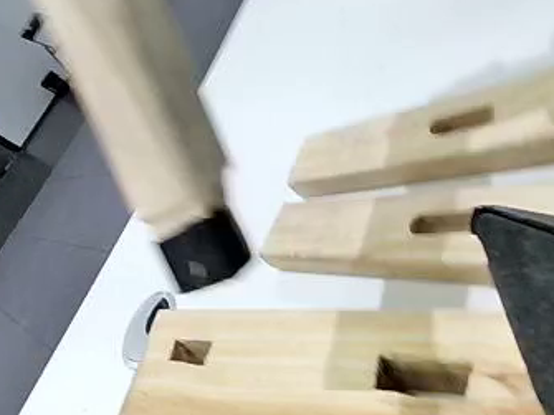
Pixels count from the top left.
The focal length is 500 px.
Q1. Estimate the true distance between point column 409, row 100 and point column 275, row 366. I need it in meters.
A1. The actual distance between point column 409, row 100 and point column 275, row 366 is close to 0.175 m.

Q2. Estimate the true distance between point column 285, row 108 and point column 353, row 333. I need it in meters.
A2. The actual distance between point column 285, row 108 and point column 353, row 333 is close to 0.227 m.

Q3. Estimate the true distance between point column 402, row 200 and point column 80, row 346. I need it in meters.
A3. The actual distance between point column 402, row 200 and point column 80, row 346 is close to 0.311 m.

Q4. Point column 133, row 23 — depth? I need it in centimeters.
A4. The estimated depth of point column 133, row 23 from the camera is 11.1 cm.

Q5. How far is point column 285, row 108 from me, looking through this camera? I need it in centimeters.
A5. From the lens, point column 285, row 108 is about 38.6 cm away.

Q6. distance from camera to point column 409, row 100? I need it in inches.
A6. The camera sees point column 409, row 100 at a depth of 11.7 in.

